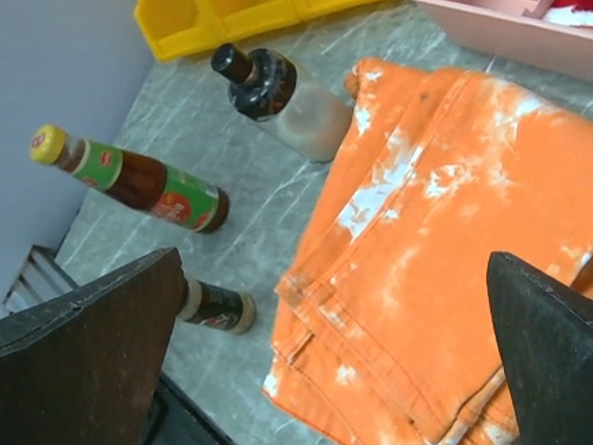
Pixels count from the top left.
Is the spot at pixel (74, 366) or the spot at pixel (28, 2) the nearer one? spot at pixel (74, 366)
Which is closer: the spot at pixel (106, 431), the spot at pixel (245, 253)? spot at pixel (106, 431)
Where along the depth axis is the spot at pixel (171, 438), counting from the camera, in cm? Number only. 53.0
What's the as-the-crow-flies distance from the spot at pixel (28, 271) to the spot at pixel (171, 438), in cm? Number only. 40.5
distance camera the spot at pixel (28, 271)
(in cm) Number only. 80.7
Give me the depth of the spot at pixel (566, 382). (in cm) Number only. 9.0
